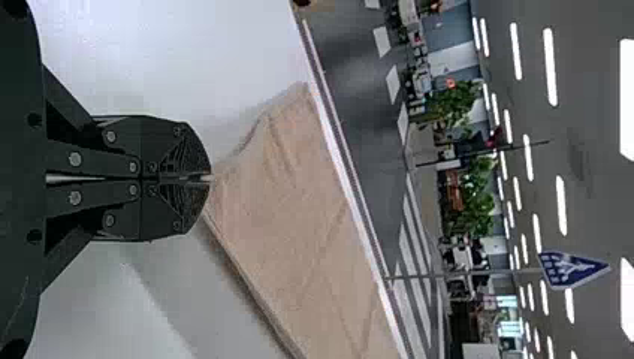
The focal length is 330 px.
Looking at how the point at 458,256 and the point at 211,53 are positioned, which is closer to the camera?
the point at 211,53

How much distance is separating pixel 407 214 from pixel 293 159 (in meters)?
5.569

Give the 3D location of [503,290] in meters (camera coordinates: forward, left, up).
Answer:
(9.703, -5.620, -3.409)

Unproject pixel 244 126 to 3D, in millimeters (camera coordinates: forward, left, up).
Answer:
(367, 82, 59)

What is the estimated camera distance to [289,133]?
1.417ft

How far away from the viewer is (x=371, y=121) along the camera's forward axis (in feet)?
15.113

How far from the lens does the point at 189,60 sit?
0.998 ft

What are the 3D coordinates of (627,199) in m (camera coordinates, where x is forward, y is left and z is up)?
(3.735, -3.609, -0.251)

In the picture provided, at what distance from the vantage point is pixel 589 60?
13.119 ft

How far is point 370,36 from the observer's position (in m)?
5.739

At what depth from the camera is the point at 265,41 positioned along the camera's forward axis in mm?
422

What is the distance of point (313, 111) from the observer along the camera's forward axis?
503 mm

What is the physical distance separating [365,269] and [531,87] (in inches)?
312.13

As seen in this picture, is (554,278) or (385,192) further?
(385,192)

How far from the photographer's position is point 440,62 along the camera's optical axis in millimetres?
12862

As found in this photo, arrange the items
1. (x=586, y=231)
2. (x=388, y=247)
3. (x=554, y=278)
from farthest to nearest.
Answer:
(x=586, y=231)
(x=388, y=247)
(x=554, y=278)

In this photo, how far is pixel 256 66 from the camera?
1.299 feet

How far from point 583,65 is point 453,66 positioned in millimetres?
9237

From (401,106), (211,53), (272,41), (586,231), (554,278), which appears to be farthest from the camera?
(401,106)

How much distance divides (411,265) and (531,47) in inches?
189.10

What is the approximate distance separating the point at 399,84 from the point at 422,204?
3045 mm

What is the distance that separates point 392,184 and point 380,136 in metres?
0.787

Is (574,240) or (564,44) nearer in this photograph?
(564,44)
